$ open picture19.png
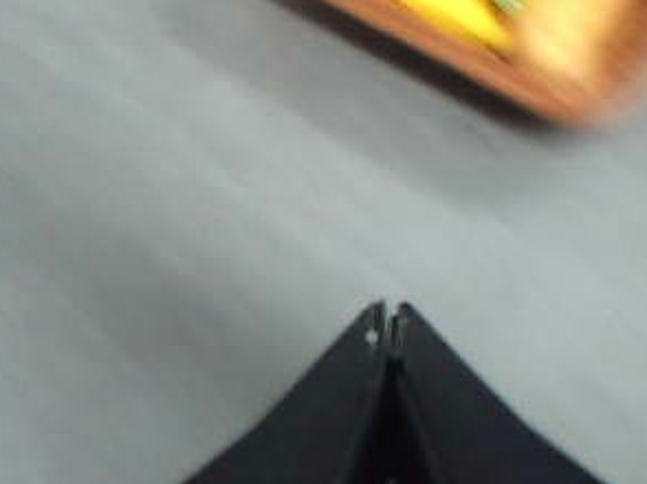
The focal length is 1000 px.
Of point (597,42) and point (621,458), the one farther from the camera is point (597,42).
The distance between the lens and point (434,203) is 0.54 meters.
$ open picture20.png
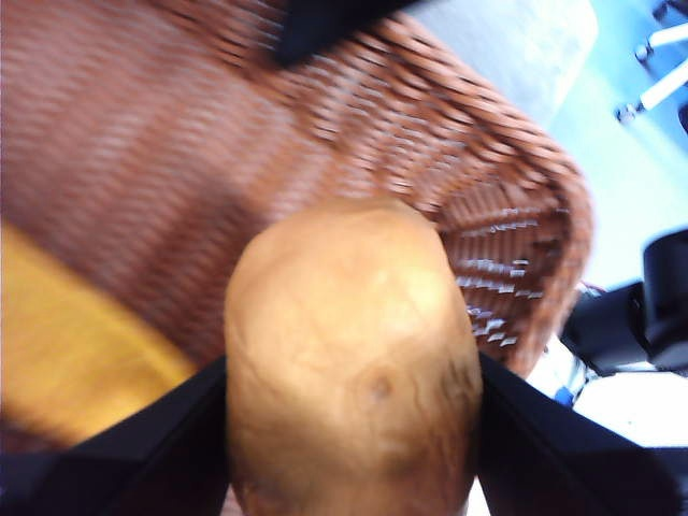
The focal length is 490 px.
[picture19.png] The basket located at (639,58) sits 0.49 meters from the camera.
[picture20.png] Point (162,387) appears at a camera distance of 0.21 meters.
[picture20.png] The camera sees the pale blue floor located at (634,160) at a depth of 1.52 meters.
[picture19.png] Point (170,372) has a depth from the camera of 0.53 meters.
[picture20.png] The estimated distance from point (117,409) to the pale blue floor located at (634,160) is 1.67 meters.
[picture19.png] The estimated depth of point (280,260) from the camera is 0.55 meters.
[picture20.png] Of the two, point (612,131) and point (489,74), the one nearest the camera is point (489,74).
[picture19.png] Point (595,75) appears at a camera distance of 0.52 meters.
